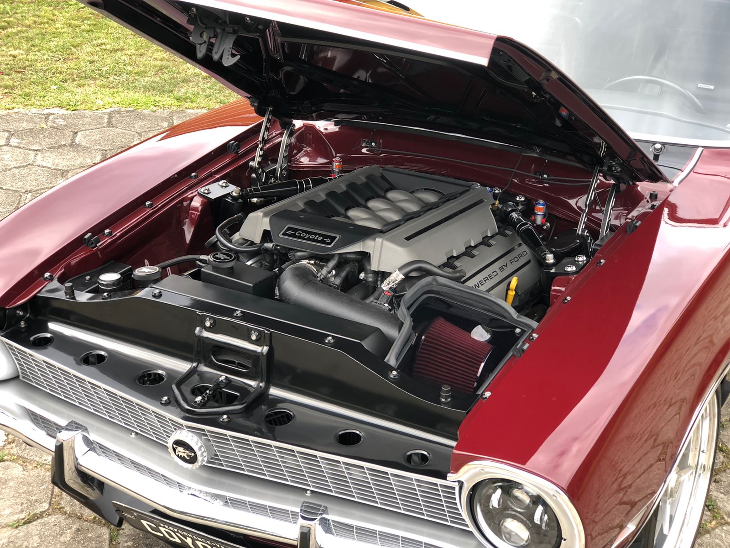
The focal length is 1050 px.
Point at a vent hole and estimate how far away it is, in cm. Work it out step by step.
Pixel: (216, 394)
Edge pixels: (192, 389), (237, 399)
Apparent size = √((237 − 192)² + (399 − 389)²) = 46 px
True size ≈ 10.1 cm
Distance from the camera = focal length × true size ÷ apparent size = 1050 × 10.1 ÷ 46 = 230.5 cm
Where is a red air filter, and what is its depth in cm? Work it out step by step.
Pixel: (451, 356)
Edge pixels: (420, 343), (480, 368)
Apparent size = √((480 − 420)² + (368 − 343)²) = 65 px
True size ≈ 14.4 cm
Distance from the camera = focal length × true size ÷ apparent size = 1050 × 14.4 ÷ 65 = 232.6 cm
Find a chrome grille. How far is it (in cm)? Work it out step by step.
Pixel: (254, 451)
Edge pixels: (20, 374), (462, 517)
Apparent size = √((462 − 20)² + (517 − 374)²) = 465 px
True size ≈ 97.3 cm
Distance from the camera = focal length × true size ÷ apparent size = 1050 × 97.3 ÷ 465 = 219.7 cm
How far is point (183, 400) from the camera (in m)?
2.235
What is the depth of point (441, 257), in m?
2.677
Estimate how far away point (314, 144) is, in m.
3.278
